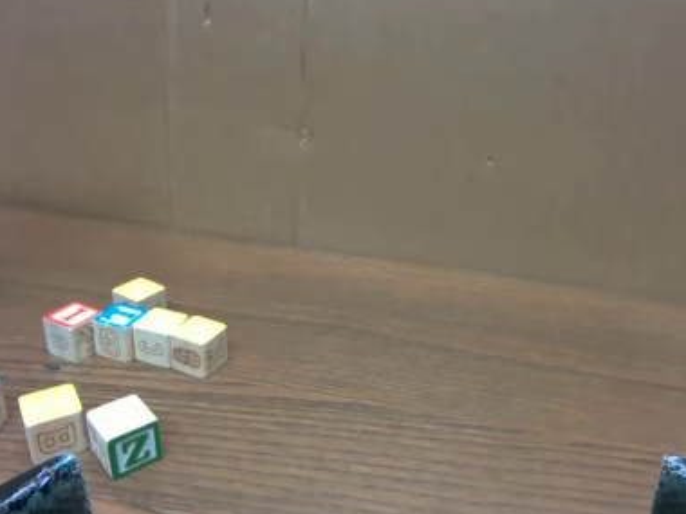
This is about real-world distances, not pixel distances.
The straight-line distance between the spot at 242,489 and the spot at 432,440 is 12.4 centimetres.
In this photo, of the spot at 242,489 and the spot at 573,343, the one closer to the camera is the spot at 242,489.
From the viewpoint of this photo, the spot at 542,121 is 55.2 centimetres away.
